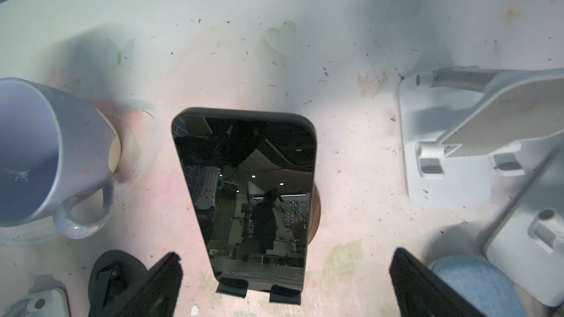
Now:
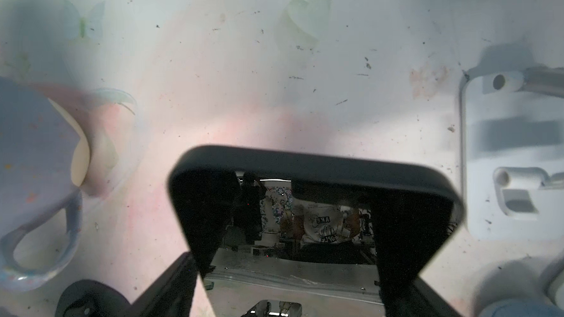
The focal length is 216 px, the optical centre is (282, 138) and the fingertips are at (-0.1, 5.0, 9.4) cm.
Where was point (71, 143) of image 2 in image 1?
[109, 138]
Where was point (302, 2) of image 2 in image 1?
[275, 30]
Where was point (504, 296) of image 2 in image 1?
[446, 254]
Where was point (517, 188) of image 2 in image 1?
[429, 156]
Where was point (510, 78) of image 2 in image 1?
[423, 76]
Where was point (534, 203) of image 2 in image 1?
[443, 167]
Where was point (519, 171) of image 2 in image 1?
[428, 143]
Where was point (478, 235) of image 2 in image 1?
[418, 203]
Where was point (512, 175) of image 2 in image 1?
[423, 146]
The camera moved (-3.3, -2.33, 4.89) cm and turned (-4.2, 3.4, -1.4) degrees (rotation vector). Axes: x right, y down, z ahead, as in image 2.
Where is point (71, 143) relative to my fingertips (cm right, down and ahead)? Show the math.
Match in image 1: (109, 138)
Lens distortion: small
With the camera's turn undone = (109, 138) rotated by (4.2, -3.4, 1.4) degrees = (86, 117)
Shift in y = 117 - 143 = -26 px
Pixels from centre = 117 - 138 = -21 px
Depth = (focal length * move down - pixels from centre * move ahead) / shift = (216 * (-2.33) - (-21) * 4.89) / (-26) = (-503.28 - (-102.69)) / (-26) = -400.59 / (-26) = 15.4 cm
Right of the camera ≈ -15.2 cm
Down from the camera ≈ 0.3 cm
From the fingertips = (right, down, depth) - fingertips = (-15.2, 0.3, 15.4) - (-0.1, 5.0, 9.4) = (-15.1, -4.7, 6.0) cm
Would closing now pinch that exact spot? no
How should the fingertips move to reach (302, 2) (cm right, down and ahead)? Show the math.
Match in image 1: (275, 30)
Lens distortion: small
With the camera's turn undone = (275, 30) rotated by (4.2, -3.4, 1.4) degrees = (265, 9)
Shift in x = 265 - 302 = -37 px
Pixels from centre = 265 - 282 = -17 px
Depth = (focal length * move right - pixels from centre * move ahead) / shift = (216 * (-3.3) - (-17) * 4.89) / (-37) = (-712.8 - (-83.13)) / (-37) = -629.67 / (-37) = 17.0 cm
Right of the camera ≈ 1.5 cm
Down from the camera ≈ -10.1 cm
From the fingertips = (right, down, depth) - fingertips = (1.5, -10.1, 17.0) - (-0.1, 5.0, 9.4) = (1.6, -15.1, 7.6) cm
Would closing now pinch that exact spot? no
